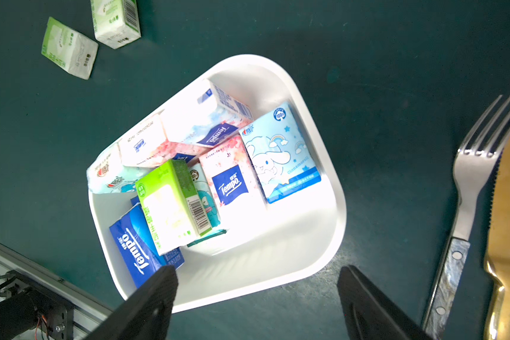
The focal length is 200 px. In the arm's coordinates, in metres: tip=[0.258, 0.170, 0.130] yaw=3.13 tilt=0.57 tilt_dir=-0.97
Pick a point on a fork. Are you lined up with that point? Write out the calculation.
Fork: pixel (478, 155)
Spot straight below the gripper: (294, 219)
Error right in the image ≈ 0.144 m
Error up in the image ≈ 0.062 m
Image right, in the arm's axes = (cos(yaw), sin(yaw)) = (cos(3.13), sin(3.13)) = (-1.000, 0.012)
Image up, in the arm's axes = (-sin(yaw), cos(yaw)) = (-0.012, -1.000)
Move = error right × image right + error up × image up = 0.144 × (-1.000, 0.012) + 0.062 × (-0.012, -1.000) = (-0.145, -0.060) m
New position = tip + move = (0.258, 0.170) + (-0.145, -0.060) = (0.113, 0.110) m
Length of the move = √((-0.145)² + (-0.060)²) = 0.157 m
Lined up (within 0.02 m)? 0.157 ≥ 0.02, so no
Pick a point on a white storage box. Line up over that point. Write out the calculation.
White storage box: pixel (291, 247)
Spot straight below the gripper: (294, 219)
Error right in the image ≈ -0.001 m
Error up in the image ≈ -0.020 m
Image right, in the arm's axes = (cos(yaw), sin(yaw)) = (cos(3.13), sin(3.13)) = (-1.000, 0.012)
Image up, in the arm's axes = (-sin(yaw), cos(yaw)) = (-0.012, -1.000)
Move = error right × image right + error up × image up = -0.001 × (-1.000, 0.012) + (-0.020) × (-0.012, -1.000) = (0.001, 0.020) m
New position = tip + move = (0.258, 0.170) + (0.001, 0.020) = (0.259, 0.190) m
Length of the move = √(0.001² + 0.020²) = 0.02002 m
Lined up before the move (within 0.02 m)? 0.02002 ≥ 0.02, so no
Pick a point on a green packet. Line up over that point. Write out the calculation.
Green packet: pixel (68, 48)
Spot straight below the gripper: (294, 219)
Error right in the image ≈ -0.309 m
Error up in the image ≈ 0.205 m
Image right, in the arm's axes = (cos(yaw), sin(yaw)) = (cos(3.13), sin(3.13)) = (-1.000, 0.012)
Image up, in the arm's axes = (-sin(yaw), cos(yaw)) = (-0.012, -1.000)
Move = error right × image right + error up × image up = -0.309 × (-1.000, 0.012) + 0.205 × (-0.012, -1.000) = (0.307, -0.209) m
New position = tip + move = (0.258, 0.170) + (0.307, -0.209) = (0.565, -0.039) m
Length of the move = √(0.307² + (-0.209)²) = 0.371 m
Lined up before the move (within 0.02 m)? 0.371 ≥ 0.02, so no
